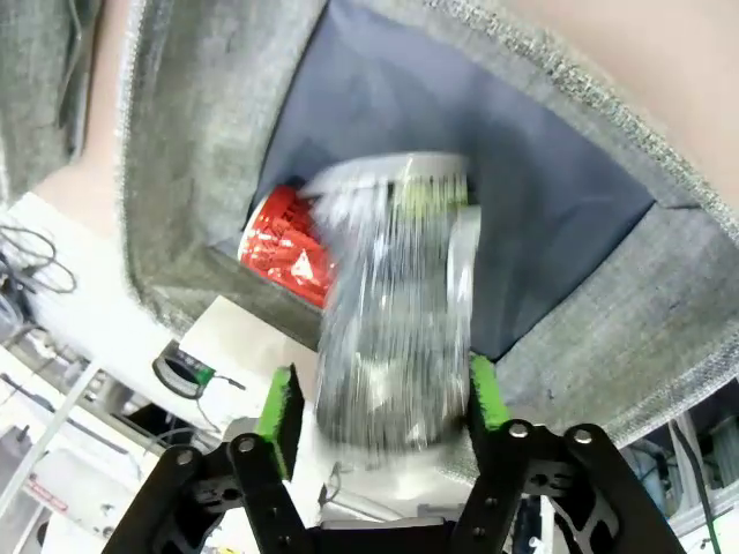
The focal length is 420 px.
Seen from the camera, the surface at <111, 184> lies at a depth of 28.3 centimetres.
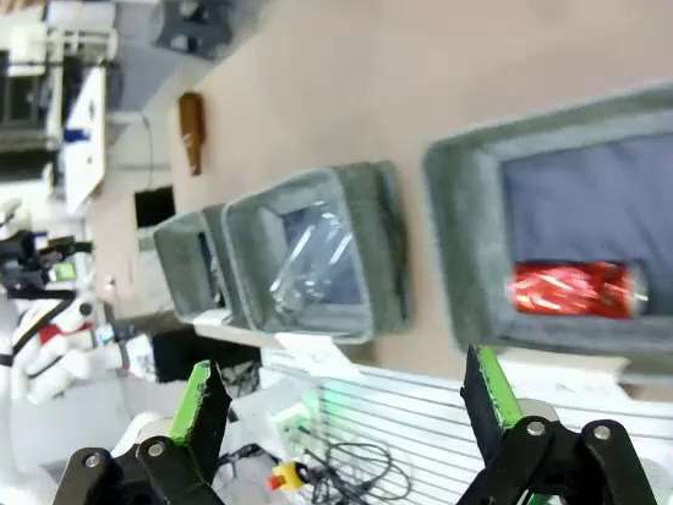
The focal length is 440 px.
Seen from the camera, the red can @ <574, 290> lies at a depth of 35.9 centimetres.
